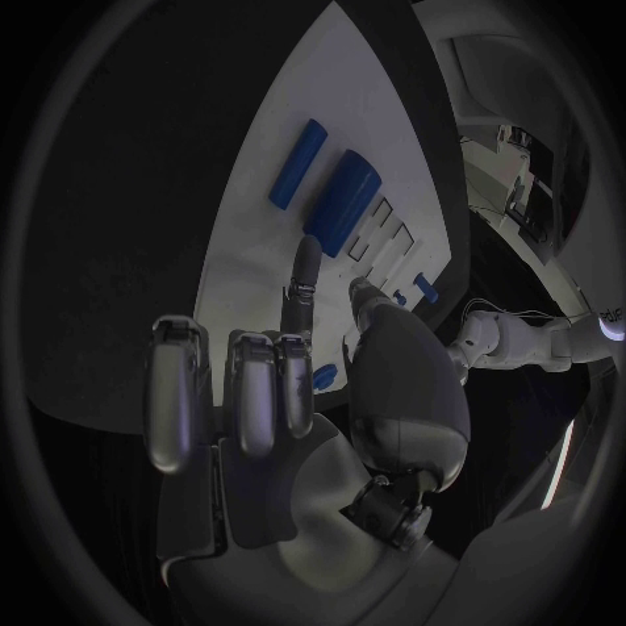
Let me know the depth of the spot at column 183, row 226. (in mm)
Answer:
99mm
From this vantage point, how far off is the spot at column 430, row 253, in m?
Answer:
0.252m
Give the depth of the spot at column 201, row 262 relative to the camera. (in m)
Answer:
0.120m
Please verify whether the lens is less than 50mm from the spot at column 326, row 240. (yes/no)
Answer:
no
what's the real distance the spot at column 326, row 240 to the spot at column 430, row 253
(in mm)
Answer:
230mm
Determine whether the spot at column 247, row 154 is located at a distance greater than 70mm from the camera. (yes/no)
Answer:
yes
